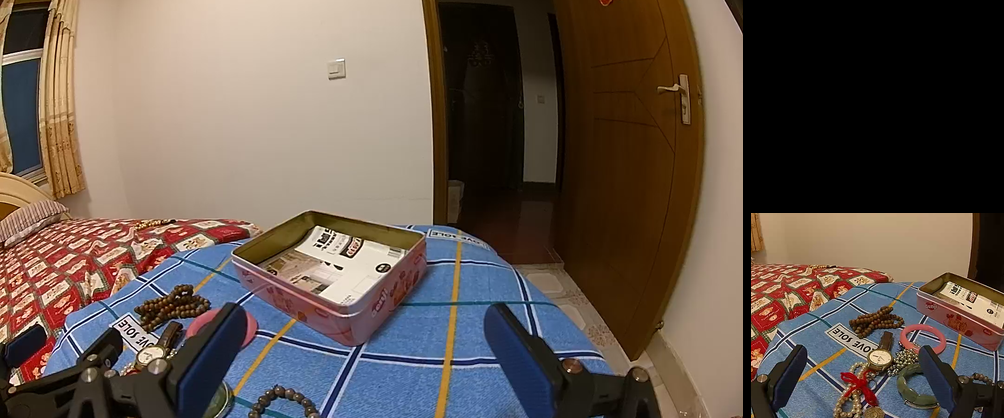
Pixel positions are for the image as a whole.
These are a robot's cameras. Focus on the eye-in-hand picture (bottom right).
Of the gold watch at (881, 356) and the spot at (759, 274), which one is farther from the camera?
The spot at (759, 274).

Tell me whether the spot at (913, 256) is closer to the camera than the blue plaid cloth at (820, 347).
No.

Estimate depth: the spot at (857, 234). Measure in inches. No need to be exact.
About 54 in.

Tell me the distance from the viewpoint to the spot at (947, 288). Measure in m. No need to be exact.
About 0.38 m.

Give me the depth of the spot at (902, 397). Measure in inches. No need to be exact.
About 6 in.

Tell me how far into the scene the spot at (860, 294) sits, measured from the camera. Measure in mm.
About 354 mm.

